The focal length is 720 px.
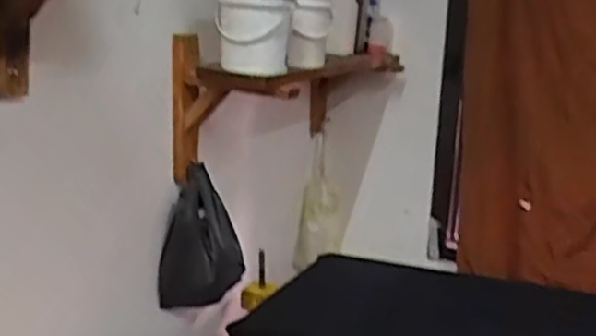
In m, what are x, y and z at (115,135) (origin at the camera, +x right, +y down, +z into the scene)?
(-0.290, -0.052, 1.153)

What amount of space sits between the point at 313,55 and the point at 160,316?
1.771ft

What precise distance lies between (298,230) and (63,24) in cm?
86.3

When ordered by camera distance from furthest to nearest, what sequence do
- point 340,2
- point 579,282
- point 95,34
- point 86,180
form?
point 579,282 → point 340,2 → point 86,180 → point 95,34

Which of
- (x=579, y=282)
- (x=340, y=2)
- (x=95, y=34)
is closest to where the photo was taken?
(x=95, y=34)

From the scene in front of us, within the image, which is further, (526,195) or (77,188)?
(526,195)

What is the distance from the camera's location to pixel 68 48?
104.0 centimetres

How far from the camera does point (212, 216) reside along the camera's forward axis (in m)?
1.228

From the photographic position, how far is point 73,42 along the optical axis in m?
1.036

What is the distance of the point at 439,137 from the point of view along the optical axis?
159.5cm

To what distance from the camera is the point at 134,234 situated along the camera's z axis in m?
1.239

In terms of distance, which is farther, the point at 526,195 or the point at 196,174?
the point at 526,195

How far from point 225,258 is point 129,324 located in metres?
0.201

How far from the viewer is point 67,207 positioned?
112.6cm

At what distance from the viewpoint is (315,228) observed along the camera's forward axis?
1758 millimetres

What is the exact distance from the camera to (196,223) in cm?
122.1

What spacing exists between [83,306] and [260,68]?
18.72 inches

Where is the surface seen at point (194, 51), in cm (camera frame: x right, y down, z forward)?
(-16.8, -18.9, 116.4)

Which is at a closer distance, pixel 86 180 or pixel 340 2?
pixel 86 180

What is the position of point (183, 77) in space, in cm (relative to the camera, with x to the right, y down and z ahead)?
(-18.9, -15.0, 118.2)

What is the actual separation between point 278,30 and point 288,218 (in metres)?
0.731

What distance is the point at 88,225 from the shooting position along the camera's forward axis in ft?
3.808

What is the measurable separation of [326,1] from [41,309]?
652mm
